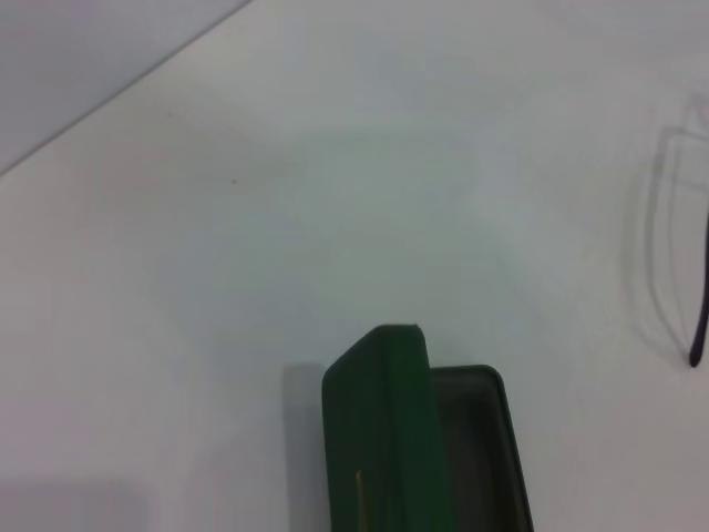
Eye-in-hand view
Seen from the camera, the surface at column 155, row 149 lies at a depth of 33.6 centimeters.
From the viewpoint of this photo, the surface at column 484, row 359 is 31.0 centimeters away.
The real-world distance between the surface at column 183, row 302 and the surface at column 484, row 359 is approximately 14.0 centimeters.
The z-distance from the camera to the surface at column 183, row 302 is 30.5 centimeters.
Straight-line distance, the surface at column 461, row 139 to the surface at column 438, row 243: 6.5 centimeters.
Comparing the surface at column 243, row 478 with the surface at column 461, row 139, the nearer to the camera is the surface at column 243, row 478.
